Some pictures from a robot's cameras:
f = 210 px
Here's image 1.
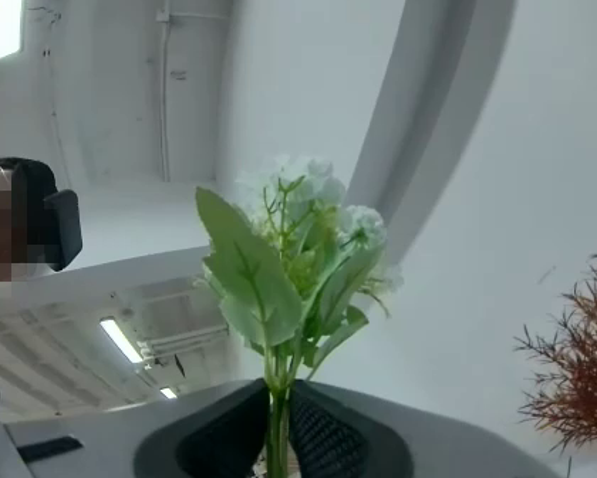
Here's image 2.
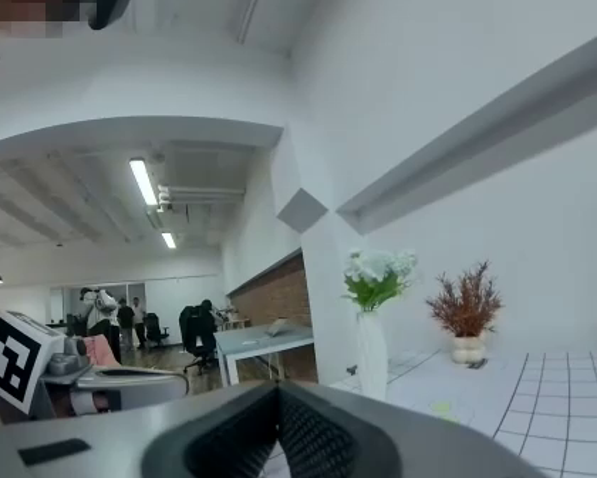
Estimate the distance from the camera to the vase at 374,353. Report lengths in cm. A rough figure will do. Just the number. 42
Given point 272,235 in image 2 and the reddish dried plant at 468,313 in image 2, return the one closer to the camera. reddish dried plant at 468,313 in image 2
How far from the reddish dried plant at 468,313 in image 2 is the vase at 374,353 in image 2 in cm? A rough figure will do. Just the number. 32
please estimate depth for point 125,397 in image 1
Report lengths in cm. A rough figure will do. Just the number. 360
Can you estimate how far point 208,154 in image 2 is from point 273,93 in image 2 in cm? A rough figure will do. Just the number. 168
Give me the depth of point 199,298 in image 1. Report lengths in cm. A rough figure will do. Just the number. 266
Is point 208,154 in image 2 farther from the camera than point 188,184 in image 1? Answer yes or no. Yes.
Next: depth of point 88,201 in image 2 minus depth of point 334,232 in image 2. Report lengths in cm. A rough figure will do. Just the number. 201
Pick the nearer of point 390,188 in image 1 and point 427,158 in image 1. point 427,158 in image 1
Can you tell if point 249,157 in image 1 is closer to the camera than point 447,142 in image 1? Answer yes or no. No.
